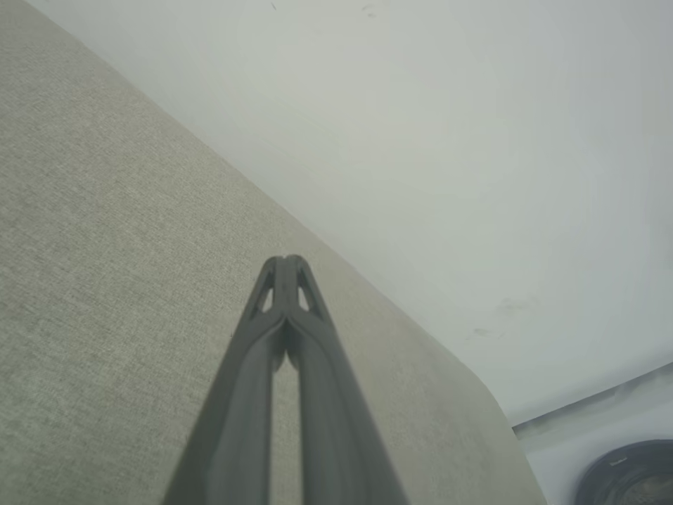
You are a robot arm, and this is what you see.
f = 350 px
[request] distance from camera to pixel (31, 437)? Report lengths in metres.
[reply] approximately 0.127 metres
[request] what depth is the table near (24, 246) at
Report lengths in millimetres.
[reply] approximately 161 millimetres
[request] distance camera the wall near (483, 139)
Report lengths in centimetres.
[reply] approximately 63.3 centimetres
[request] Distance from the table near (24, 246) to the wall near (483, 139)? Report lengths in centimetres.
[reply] approximately 66.4 centimetres
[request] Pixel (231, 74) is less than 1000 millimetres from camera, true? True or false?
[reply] true
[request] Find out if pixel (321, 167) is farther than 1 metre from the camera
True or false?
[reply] false
